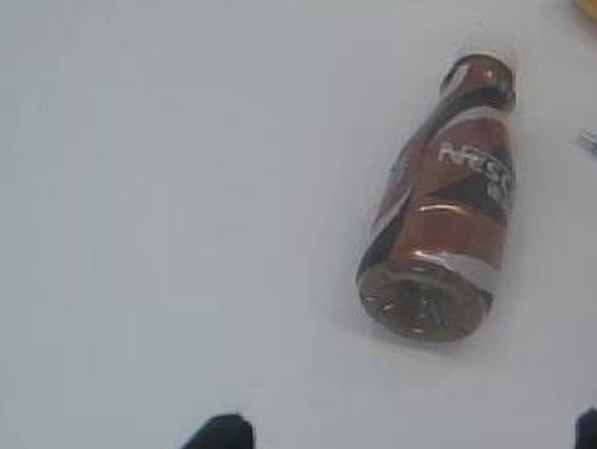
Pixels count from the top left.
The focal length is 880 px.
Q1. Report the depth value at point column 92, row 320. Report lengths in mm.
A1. Approximately 412 mm.

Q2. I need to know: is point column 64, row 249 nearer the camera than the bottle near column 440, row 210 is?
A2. no

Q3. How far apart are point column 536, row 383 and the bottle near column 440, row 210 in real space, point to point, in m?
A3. I get 0.087 m.

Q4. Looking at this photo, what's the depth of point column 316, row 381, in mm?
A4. 382 mm.

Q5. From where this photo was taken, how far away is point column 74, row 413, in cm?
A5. Approximately 38.4 cm.

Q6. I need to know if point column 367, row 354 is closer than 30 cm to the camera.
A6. no

